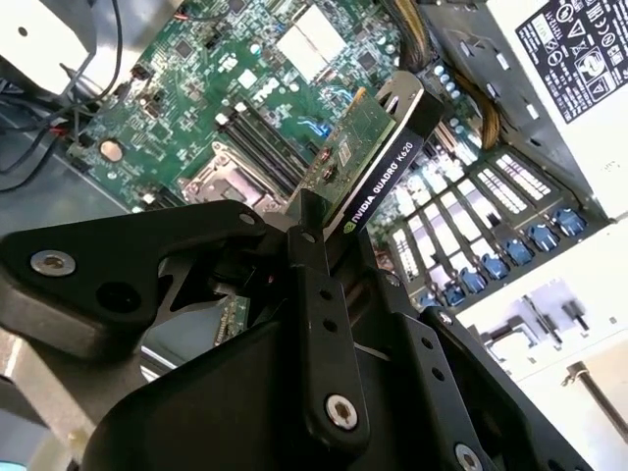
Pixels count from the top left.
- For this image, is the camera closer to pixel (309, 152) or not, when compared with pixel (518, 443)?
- No.
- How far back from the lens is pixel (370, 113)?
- It's about 143 millimeters away.
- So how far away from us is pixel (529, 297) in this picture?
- 495 millimeters or so.
